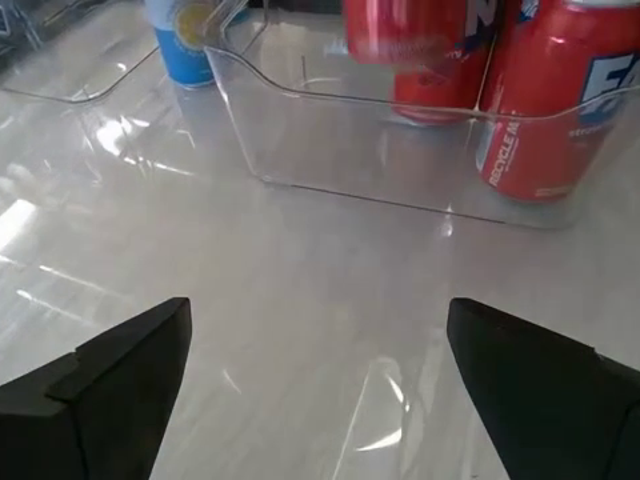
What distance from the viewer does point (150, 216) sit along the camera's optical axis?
1.006ft

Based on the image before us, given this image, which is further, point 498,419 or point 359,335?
point 359,335

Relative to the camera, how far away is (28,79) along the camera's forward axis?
44.7 cm

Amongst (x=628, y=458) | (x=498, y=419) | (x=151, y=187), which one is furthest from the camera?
(x=151, y=187)

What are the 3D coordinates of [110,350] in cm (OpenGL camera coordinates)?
(-3.7, -1.9, -7.2)

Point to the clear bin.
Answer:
[392, 159]

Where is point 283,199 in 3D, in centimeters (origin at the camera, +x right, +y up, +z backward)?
(-2.7, 2.9, -31.1)

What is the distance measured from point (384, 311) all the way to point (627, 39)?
0.17 meters

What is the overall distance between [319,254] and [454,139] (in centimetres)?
10.5

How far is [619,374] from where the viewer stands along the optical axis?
7.0cm

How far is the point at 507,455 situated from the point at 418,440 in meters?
0.13

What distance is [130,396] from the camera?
7.2 centimetres

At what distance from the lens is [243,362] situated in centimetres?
23.4

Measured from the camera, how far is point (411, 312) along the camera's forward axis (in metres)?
0.25

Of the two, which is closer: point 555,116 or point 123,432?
point 123,432

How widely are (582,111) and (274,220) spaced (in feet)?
0.61

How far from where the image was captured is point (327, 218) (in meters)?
0.30

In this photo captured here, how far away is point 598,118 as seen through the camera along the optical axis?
0.736 ft
